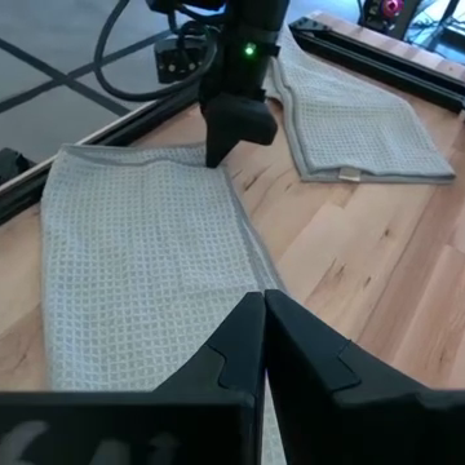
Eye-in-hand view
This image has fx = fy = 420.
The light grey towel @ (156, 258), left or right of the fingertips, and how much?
Left by 7 cm
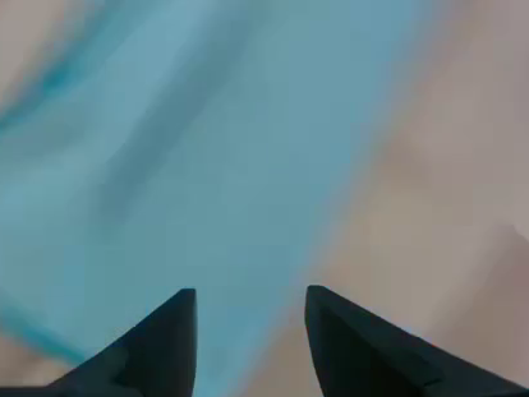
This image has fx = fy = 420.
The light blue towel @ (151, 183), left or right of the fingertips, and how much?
Left by 4 cm
